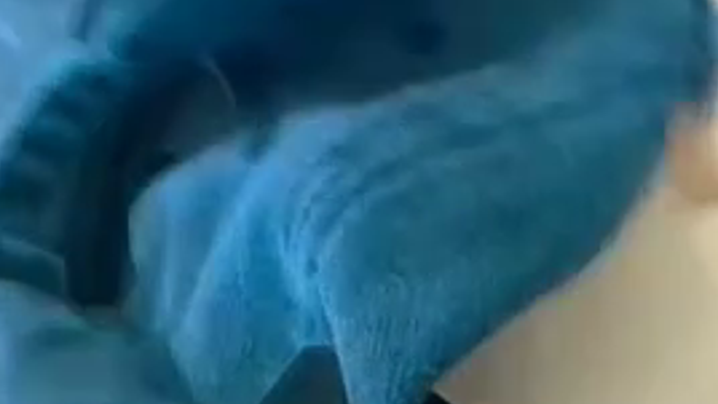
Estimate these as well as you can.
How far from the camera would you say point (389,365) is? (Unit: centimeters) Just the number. 8.9
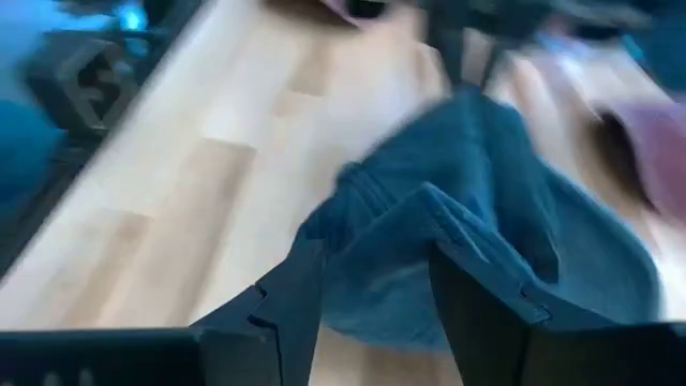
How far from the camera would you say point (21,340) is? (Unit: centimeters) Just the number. 3.3
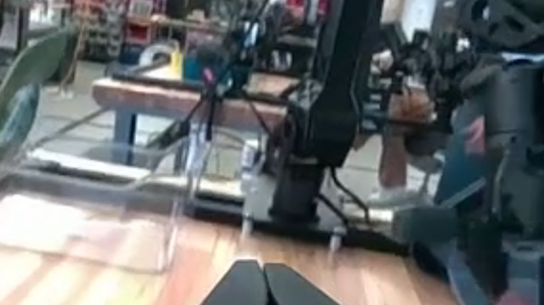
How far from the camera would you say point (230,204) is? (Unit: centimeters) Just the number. 82.3
